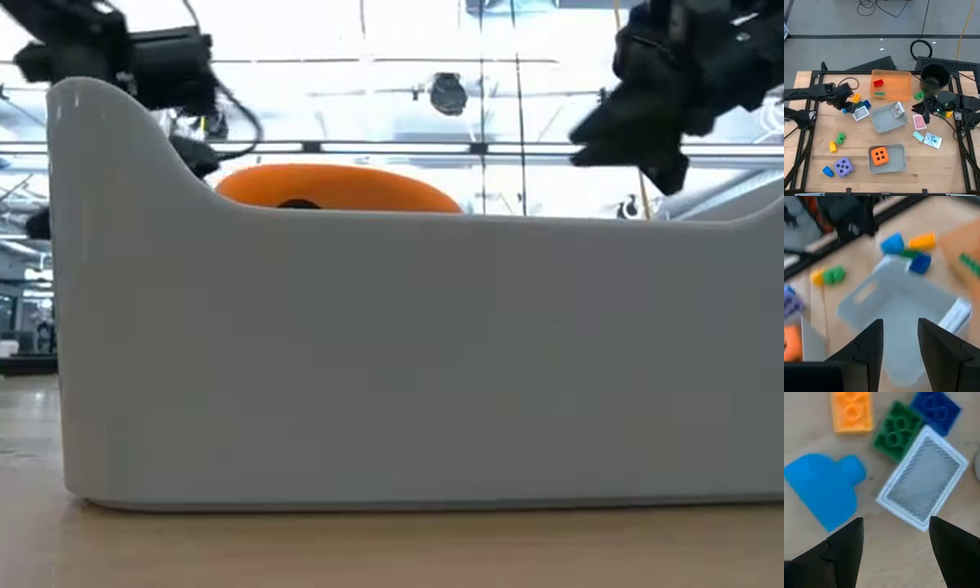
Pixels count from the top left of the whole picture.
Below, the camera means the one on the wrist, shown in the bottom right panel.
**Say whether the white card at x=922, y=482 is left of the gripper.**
No

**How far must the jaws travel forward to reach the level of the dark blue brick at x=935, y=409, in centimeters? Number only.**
8.6

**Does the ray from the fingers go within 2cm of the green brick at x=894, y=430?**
No

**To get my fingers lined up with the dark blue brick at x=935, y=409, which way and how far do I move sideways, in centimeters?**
right by 4.2

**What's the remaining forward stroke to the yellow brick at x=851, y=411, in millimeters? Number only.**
66

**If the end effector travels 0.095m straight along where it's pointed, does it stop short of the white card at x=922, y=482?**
No

